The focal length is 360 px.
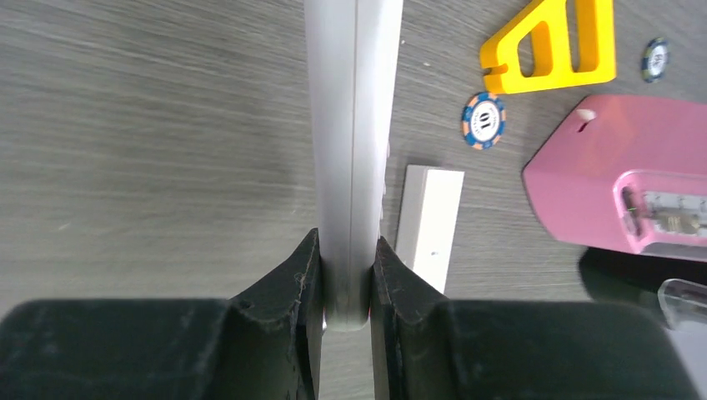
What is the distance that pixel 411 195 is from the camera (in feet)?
0.764

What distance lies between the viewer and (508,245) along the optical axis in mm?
304

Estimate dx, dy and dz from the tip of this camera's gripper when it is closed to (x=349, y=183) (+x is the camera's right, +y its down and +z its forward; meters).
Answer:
(0.002, -0.021, -0.067)

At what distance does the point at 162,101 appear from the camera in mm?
167

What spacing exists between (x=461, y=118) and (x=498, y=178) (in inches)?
2.45

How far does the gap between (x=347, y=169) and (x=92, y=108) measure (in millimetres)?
140

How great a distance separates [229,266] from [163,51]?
11.2cm

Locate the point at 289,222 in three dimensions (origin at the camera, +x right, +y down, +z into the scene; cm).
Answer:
(-3.8, 1.3, 20.9)

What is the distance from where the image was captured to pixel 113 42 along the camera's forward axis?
154mm

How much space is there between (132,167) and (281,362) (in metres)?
0.146

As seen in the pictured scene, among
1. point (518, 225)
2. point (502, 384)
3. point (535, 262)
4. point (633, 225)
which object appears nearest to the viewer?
point (502, 384)

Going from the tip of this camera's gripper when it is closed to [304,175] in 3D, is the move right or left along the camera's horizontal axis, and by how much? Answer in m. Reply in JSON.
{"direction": "left", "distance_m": 0.026}

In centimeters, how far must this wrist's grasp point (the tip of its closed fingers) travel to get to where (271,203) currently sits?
7.0

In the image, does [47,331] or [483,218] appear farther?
[483,218]

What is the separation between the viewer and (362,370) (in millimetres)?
259

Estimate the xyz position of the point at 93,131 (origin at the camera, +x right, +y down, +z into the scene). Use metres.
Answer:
(-0.116, -0.031, 0.158)

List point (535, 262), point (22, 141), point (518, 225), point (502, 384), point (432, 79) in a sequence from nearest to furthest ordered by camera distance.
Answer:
point (502, 384)
point (22, 141)
point (432, 79)
point (518, 225)
point (535, 262)

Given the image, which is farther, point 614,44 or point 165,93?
point 614,44

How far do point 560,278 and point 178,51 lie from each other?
1.211 ft

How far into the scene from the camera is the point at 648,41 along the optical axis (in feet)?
1.096

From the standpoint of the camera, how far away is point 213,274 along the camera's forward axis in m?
0.195

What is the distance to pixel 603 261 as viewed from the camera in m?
0.346

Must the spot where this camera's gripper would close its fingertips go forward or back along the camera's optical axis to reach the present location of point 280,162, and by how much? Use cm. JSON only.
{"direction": "forward", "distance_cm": 5.0}

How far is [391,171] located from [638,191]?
17.0 cm

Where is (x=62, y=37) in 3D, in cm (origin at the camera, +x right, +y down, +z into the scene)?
(-12.0, -6.7, 14.7)

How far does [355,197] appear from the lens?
0.280 ft

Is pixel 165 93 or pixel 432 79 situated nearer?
pixel 165 93
